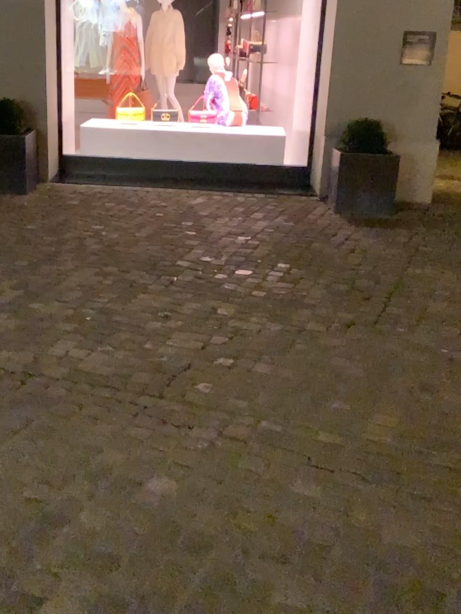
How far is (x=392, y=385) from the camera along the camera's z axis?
3434mm

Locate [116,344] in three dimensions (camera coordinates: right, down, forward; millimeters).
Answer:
(-539, 178, 3717)

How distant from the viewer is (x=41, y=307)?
4145 millimetres

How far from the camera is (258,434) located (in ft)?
9.72

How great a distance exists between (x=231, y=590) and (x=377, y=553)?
0.47 meters

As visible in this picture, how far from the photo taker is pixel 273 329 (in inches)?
158

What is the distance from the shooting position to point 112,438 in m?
2.86

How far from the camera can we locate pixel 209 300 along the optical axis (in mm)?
4381

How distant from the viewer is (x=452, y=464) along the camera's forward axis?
2.82 metres

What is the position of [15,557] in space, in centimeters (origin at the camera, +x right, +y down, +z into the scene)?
(-58, 68, 215)

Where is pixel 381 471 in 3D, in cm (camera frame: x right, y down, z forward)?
(51, 56, 275)

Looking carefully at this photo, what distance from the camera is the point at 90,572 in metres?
2.11

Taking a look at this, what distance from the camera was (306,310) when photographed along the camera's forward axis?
14.0 feet
